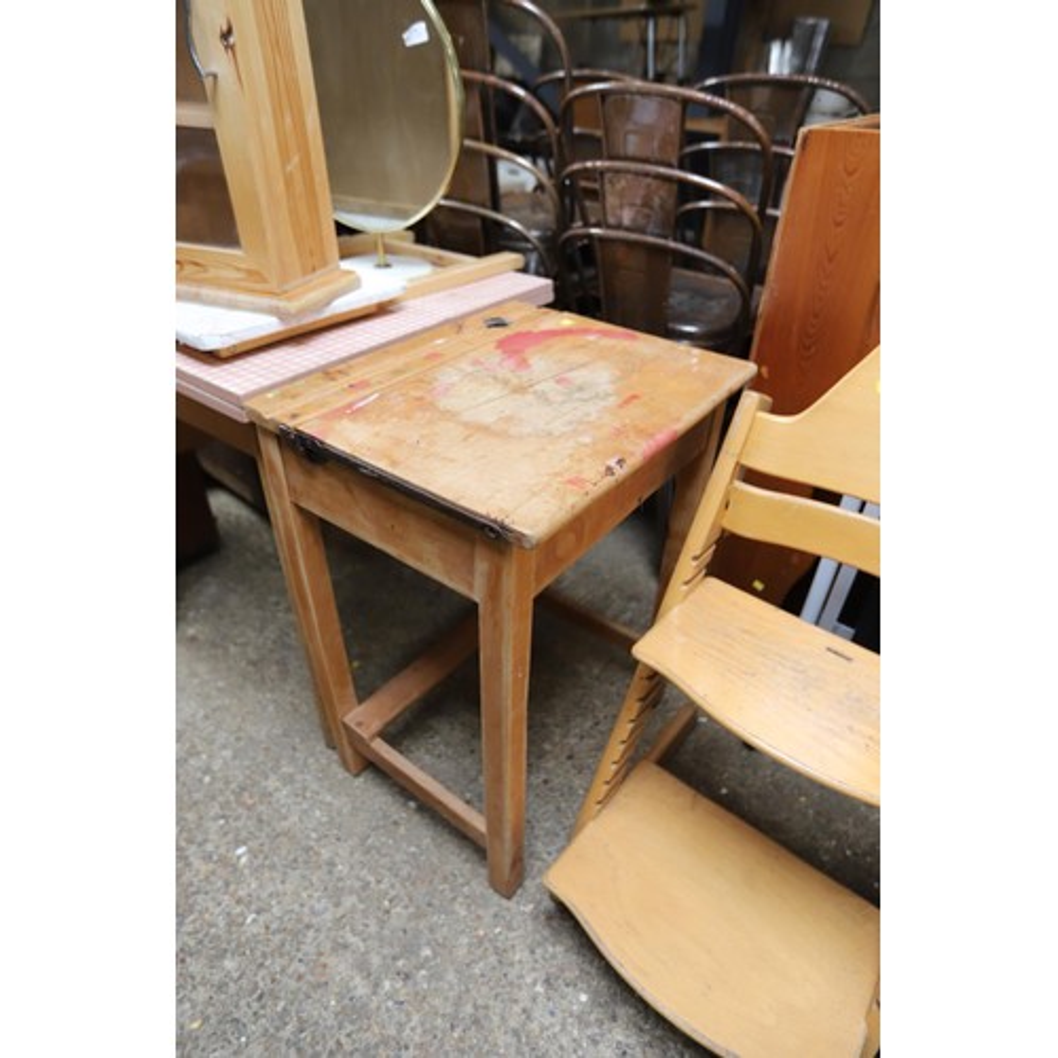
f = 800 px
0.61 m: is the stacked chair at (659, 216) wider than that?

no

Determine the length of the desk sloping lid. Tell me briefly.

Around 0.713 m long.

Depth-wise, the stacked chair at (659, 216) or the desk leg at (506, 701): which comes first? Tell me briefly.

That's the desk leg.

Estimate the distance from the camera to the desk sloping lid. Tell me briefly.

It's roughly 1.136 m from the lens.

what's the real distance the desk leg at (506, 701) to the stacked chair at (659, 216)
Tell me briefly.

Best guess: 1.117 m.

